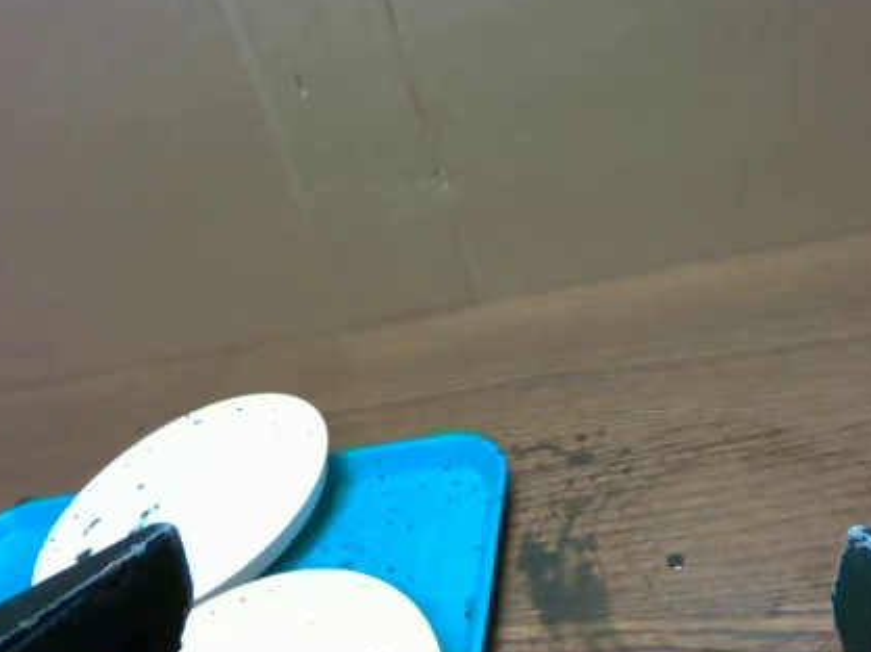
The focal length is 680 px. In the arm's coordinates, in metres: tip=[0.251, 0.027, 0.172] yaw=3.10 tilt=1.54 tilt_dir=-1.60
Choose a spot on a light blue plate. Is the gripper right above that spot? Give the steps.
Light blue plate: at (405, 523)
Going straight down, the gripper lands: below the image
Error right in the image ≈ -0.111 m
Error up in the image ≈ 0.223 m
Image right, in the arm's axes = (cos(yaw), sin(yaw)) = (cos(3.10), sin(3.10)) = (-0.999, 0.042)
Image up, in the arm's axes = (-sin(yaw), cos(yaw)) = (-0.042, -0.999)
Move = error right · image right + error up · image up = -0.111 · (-0.999, 0.042) + 0.223 · (-0.042, -0.999) = (0.102, -0.227) m
Goal = tip + move = (0.251, 0.027) + (0.102, -0.227) = (0.353, -0.200) m
Distance to move = √(0.102² + (-0.227)²) = 0.249 m
Lined up (within 0.02 m)? 0.249 ≥ 0.02, so no
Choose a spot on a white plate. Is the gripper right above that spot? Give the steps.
White plate: at (219, 475)
Going straight down, the gripper lands: below the image
Error right in the image ≈ -0.253 m
Error up in the image ≈ 0.294 m
Image right, in the arm's axes = (cos(yaw), sin(yaw)) = (cos(3.10), sin(3.10)) = (-0.999, 0.042)
Image up, in the arm's axes = (-sin(yaw), cos(yaw)) = (-0.042, -0.999)
Move = error right · image right + error up · image up = -0.253 · (-0.999, 0.042) + 0.294 · (-0.042, -0.999) = (0.240, -0.304) m
Goal = tip + move = (0.251, 0.027) + (0.240, -0.304) = (0.491, -0.277) m
Distance to move = √(0.240² + (-0.304)²) = 0.387 m
Lined up (within 0.02 m)? 0.387 ≥ 0.02, so no
